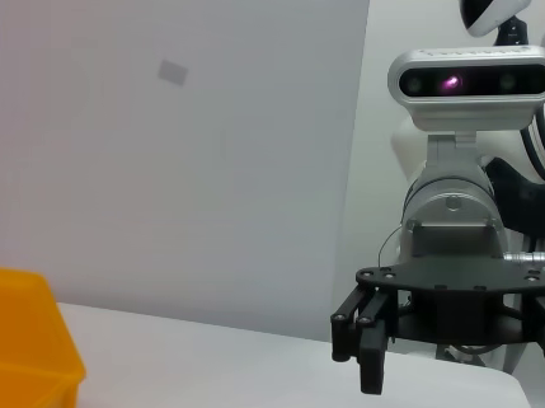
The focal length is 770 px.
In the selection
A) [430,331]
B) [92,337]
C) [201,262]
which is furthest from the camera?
[201,262]

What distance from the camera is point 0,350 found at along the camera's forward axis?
51.3 cm

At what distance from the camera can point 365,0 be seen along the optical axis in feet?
2.693

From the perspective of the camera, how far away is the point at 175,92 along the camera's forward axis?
0.847 metres

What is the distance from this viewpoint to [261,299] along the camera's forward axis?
34.19 inches

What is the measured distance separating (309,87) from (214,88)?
0.103m

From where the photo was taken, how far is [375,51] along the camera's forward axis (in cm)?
265.2

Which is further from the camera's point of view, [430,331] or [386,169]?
[386,169]

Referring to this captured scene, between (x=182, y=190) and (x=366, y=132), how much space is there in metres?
1.881

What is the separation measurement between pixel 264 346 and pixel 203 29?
0.342 m

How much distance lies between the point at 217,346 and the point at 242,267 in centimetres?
11.6

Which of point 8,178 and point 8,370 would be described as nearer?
point 8,370

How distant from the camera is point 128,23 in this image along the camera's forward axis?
33.14 inches

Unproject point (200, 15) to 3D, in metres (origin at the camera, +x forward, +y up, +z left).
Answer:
(0.835, 0.202, 0.077)

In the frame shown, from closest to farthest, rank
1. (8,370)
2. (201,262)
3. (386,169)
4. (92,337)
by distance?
1. (8,370)
2. (92,337)
3. (201,262)
4. (386,169)

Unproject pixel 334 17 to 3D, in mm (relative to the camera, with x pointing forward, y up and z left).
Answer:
(823, 200, -66)

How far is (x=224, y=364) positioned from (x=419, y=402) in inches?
7.19

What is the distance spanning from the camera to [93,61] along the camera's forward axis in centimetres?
85.0

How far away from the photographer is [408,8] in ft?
8.633

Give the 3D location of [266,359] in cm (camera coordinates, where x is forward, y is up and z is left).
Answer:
(75.2, -15.0, 0.6)

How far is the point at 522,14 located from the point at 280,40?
2.035m

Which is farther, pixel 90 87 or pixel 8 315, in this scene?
pixel 90 87

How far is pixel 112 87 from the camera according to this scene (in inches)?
33.53
